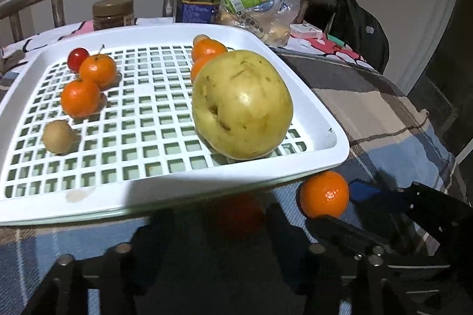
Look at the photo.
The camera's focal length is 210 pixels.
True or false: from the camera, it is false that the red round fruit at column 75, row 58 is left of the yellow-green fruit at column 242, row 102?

false

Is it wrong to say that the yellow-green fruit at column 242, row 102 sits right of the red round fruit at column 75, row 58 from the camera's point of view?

no

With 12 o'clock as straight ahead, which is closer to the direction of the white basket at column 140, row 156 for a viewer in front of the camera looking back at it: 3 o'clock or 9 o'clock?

3 o'clock

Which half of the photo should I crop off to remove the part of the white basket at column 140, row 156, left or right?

left

